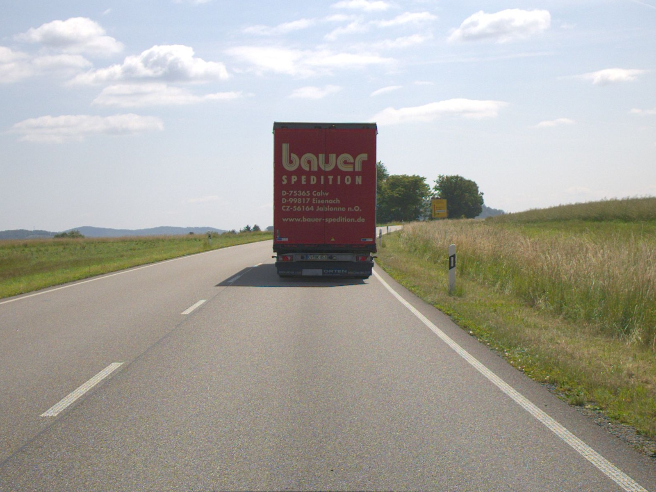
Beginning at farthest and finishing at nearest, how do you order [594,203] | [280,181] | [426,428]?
[594,203]
[280,181]
[426,428]

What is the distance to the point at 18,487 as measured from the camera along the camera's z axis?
26.0 ft

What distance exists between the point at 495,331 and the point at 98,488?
1184cm

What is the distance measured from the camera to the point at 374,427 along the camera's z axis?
34.3 ft

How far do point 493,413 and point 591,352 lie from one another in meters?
4.94

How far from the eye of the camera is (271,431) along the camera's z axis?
33.7ft

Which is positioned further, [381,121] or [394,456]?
[381,121]

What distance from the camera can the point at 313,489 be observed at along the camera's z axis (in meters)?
7.97

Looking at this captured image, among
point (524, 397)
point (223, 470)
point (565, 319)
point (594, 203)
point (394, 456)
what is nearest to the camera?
point (223, 470)

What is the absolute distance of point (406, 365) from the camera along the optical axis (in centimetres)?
1498

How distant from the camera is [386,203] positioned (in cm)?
3394

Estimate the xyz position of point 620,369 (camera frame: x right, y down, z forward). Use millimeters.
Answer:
(3029, 1264, 14583)

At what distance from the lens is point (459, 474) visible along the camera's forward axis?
866 cm

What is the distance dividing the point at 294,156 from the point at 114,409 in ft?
75.3

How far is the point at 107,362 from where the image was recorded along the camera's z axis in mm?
14921

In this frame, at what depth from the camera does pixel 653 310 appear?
18152mm

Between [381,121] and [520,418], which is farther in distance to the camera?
[381,121]

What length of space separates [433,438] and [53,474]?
2856mm

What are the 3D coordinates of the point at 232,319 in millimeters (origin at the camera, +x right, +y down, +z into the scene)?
(-1449, 1108, 21249)

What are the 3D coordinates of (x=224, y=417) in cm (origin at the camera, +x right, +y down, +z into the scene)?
(-79, 131, 1079)

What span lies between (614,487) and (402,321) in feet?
43.5

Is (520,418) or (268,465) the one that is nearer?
(268,465)

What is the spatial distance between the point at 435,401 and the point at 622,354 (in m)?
4.84
